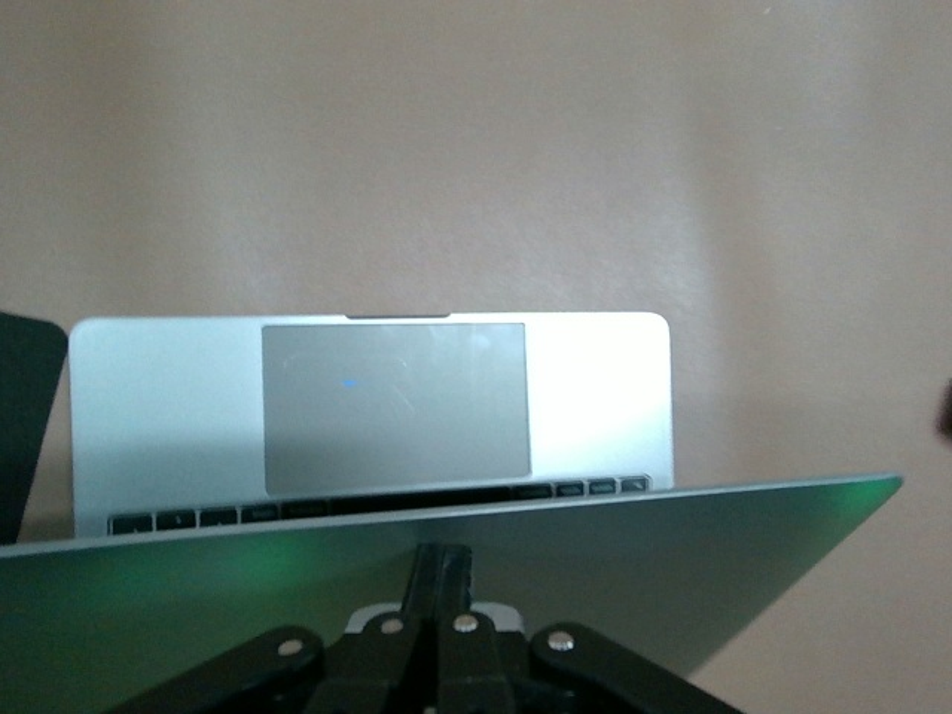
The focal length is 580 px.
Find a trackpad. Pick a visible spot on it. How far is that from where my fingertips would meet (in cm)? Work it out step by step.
Where the fingertips would meet: pixel (444, 581), depth ≈ 16.4 cm
Trackpad: pixel (394, 406), depth ≈ 29.8 cm
Ahead = object depth - fingertip depth = 29.8 - 16.4 = 13.4 cm
Right of the fingertips ≈ -3.4 cm
Down from the fingertips ≈ -4.0 cm
Total distance = √(ahead² + right² + down²) = √(13.4² + (-3.4)² + (-4.0)²) = 14.4 cm
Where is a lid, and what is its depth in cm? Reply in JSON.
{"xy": [714, 565], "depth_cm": 19.7}
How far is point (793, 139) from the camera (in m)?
0.359
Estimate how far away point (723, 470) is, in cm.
34.3
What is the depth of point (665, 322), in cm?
33.7
